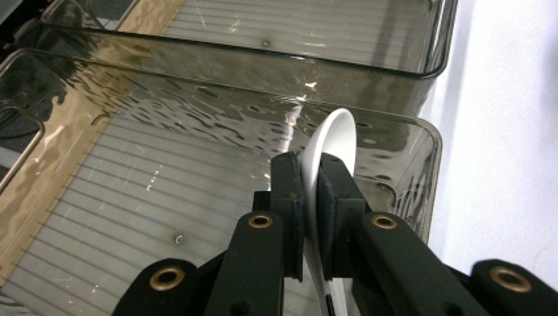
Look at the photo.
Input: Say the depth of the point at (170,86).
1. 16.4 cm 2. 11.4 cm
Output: 1
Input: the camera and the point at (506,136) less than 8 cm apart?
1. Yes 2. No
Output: 2
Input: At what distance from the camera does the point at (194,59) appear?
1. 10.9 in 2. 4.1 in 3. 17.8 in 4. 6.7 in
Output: 4
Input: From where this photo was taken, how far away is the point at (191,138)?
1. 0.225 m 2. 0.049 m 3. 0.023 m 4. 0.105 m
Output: 1
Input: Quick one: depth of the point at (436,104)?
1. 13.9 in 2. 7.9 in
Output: 2
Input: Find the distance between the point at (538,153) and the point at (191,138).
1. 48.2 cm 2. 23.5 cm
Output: 2
